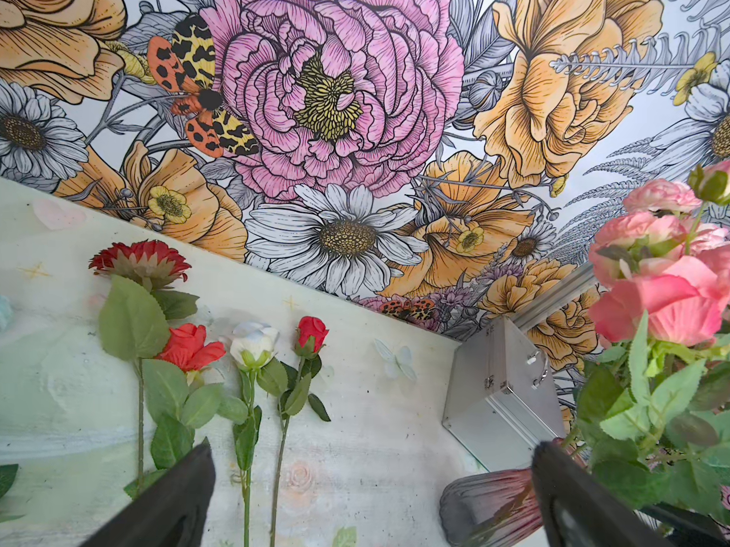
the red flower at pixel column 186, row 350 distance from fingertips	359 millimeters
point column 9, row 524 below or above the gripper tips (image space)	below
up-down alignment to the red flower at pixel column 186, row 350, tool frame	150 millimeters down
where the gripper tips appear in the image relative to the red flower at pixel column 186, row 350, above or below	below
